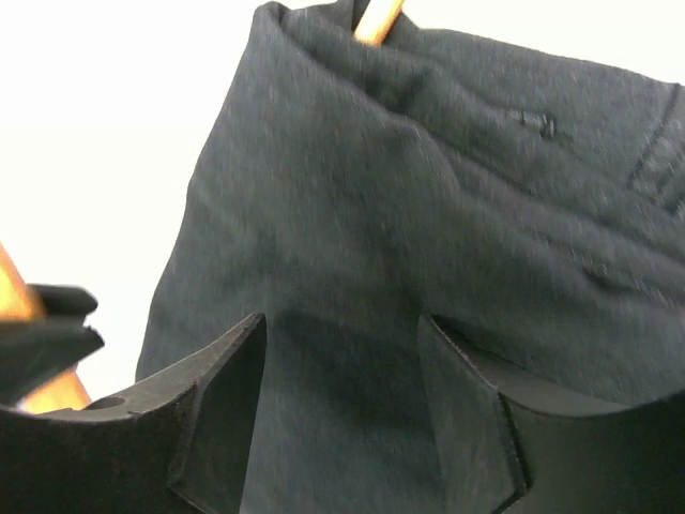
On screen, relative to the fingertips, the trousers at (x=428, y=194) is higher.
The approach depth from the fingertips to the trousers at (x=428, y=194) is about 2.3 centimeters.
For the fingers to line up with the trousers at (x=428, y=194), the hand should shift 2.8 centimeters to the right.
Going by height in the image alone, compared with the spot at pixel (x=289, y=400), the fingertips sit higher.
